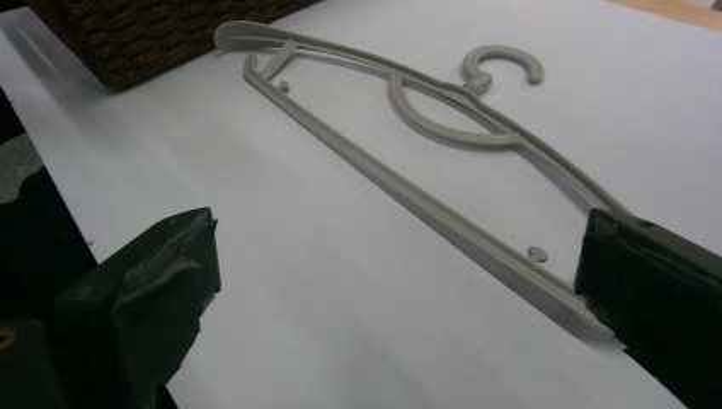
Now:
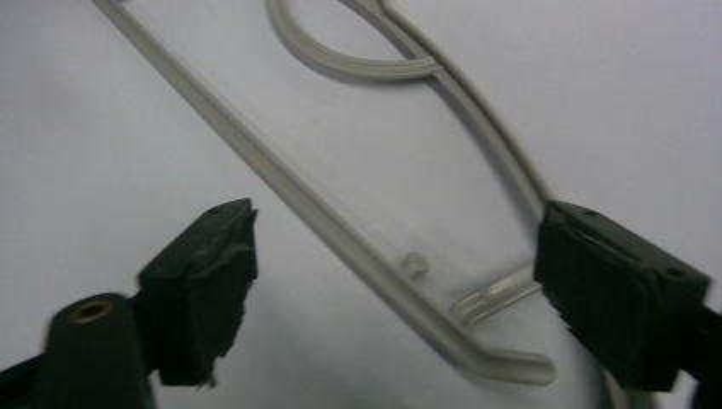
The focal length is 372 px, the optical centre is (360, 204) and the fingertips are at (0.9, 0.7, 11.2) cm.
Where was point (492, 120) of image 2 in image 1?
[571, 170]
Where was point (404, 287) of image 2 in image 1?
[533, 268]
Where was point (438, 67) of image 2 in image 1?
[523, 138]
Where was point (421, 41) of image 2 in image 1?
[507, 123]
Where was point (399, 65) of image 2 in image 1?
[495, 136]
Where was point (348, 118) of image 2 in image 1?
[460, 168]
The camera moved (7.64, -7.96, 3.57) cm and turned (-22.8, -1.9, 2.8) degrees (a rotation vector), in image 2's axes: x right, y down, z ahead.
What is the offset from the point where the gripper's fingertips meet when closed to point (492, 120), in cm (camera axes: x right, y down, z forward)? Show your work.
Match in image 1: (571, 170)
Lens distortion: small
Without the rotation = (571, 170) rotated by (22.8, 1.9, -2.8) degrees = (612, -10)
Shift in y = -10 − 120 = -130 px
Pixels from centre = -10 − 204 = -214 px
Depth = (focal length × move down − pixels from centre × move ahead) ÷ shift = (372 × (-7.96) − (-214) × 3.57) ÷ (-130) = (-2961.12 − (-763.98)) ÷ (-130) = -2197.14 ÷ (-130) = 16.9 cm
Right of the camera = (x − centre x) × depth ÷ focal length = (492 − 360) × 16.9 ÷ 372 = 6.0 cm
Down from the camera = (y − centre y) × depth ÷ focal length = (120 − 204) × 16.9 ÷ 372 = -3.8 cm
From the fingertips = (right, down, depth) − fingertips = (6.0, -3.8, 16.9) − (0.9, 0.7, 11.2) = (5.1, -4.5, 5.7) cm
Is that point where the fingertips would close? no
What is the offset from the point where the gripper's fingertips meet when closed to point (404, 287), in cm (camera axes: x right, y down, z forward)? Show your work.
Match in image 1: (533, 268)
Lens distortion: small
Without the rotation = (533, 268) rotated by (22.8, 1.9, -2.8) degrees = (551, 108)
Shift in y = 108 − 287 = -179 px
Pixels from centre = 108 − 204 = -96 px
Depth = (focal length × move down − pixels from centre × move ahead) ÷ shift = (372 × (-7.96) − (-96) × 3.57) ÷ (-179) = (-2961.12 − (-342.72)) ÷ (-179) = -2618.4 ÷ (-179) = 14.6 cm
Right of the camera = (x − centre x) × depth ÷ focal length = (404 − 360) × 14.6 ÷ 372 = 1.7 cm
Down from the camera = (y − centre y) × depth ÷ focal length = (287 − 204) × 14.6 ÷ 372 = 3.3 cm
From the fingertips = (right, down, depth) − fingertips = (1.7, 3.3, 14.6) − (0.9, 0.7, 11.2) = (0.8, 2.6, 3.4) cm
Is that point where the fingertips would close? no
